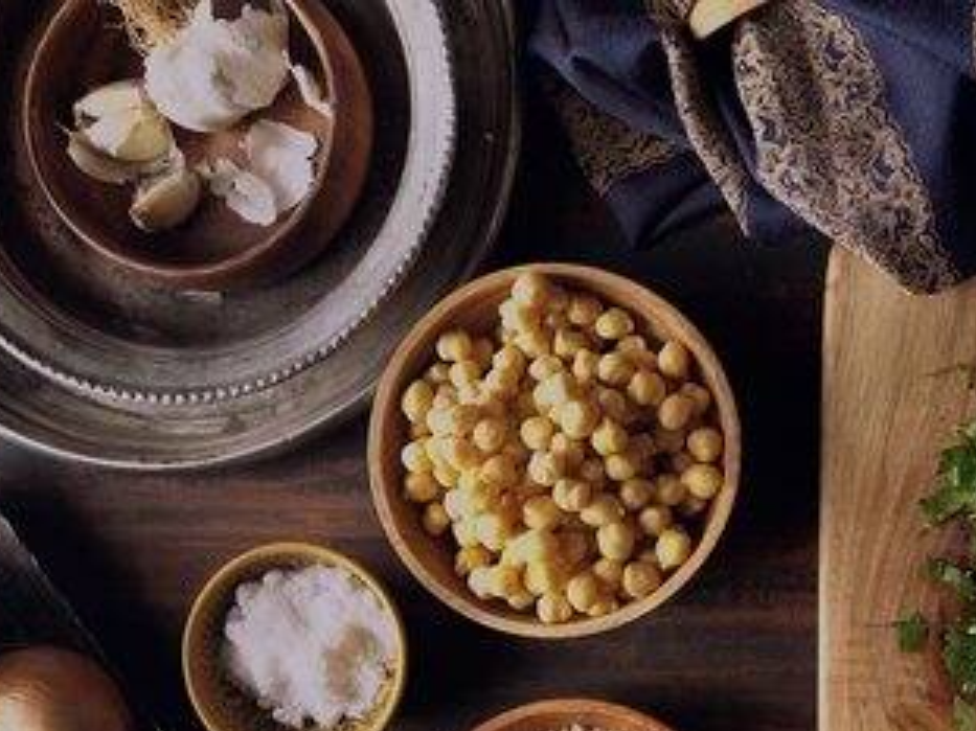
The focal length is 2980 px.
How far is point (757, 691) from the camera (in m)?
1.04
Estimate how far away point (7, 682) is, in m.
1.02
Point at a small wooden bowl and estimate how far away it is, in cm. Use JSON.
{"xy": [484, 324], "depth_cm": 101.8}
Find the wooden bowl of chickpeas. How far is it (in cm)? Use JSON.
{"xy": [553, 450], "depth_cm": 99.2}
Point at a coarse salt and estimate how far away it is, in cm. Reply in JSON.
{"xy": [309, 644], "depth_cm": 103.7}
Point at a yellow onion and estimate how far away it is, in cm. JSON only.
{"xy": [45, 720], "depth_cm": 102.0}
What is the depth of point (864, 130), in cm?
96.4
